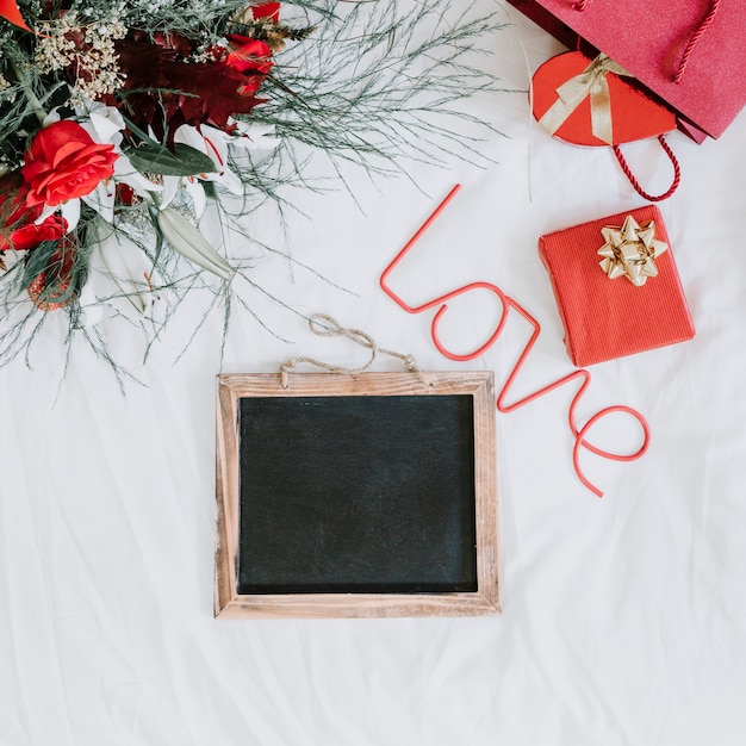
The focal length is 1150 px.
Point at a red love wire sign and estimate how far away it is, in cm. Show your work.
Position in the image: (521, 359)
Edge pixels: (402, 249), (633, 459)
Size in the image = √((633 − 402)² + (459 − 249)²) = 312 px
Physical size ≈ 27.2 cm
Distance from the camera = focal length × physical size ÷ size in the image = 1150 × 27.2 ÷ 312 = 100.3 cm
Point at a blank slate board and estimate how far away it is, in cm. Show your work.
Position in the image: (356, 495)
Edge pixels: (218, 499), (495, 492)
Size in the image = √((495 − 218)² + (499 − 492)²) = 277 px
Physical size ≈ 24.1 cm
Distance from the camera = focal length × physical size ÷ size in the image = 1150 × 24.1 ÷ 277 = 100.1 cm
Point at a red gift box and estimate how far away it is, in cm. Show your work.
Position in the image: (617, 298)
Edge pixels: (588, 223), (644, 350)
Size in the image = √((644 − 588)² + (350 − 223)²) = 139 px
Physical size ≈ 11.8 cm
Distance from the camera = focal length × physical size ÷ size in the image = 1150 × 11.8 ÷ 139 = 97.6 cm
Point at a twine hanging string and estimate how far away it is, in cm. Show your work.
Position in the image: (354, 336)
Edge pixels: (283, 362), (414, 358)
Size in the image = √((414 − 283)² + (362 − 358)²) = 131 px
Physical size ≈ 11.5 cm
Distance from the camera = focal length × physical size ÷ size in the image = 1150 × 11.5 ÷ 131 = 101.0 cm
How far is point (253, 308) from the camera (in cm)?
100.7
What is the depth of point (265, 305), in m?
1.007
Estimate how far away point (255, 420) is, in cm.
100.1
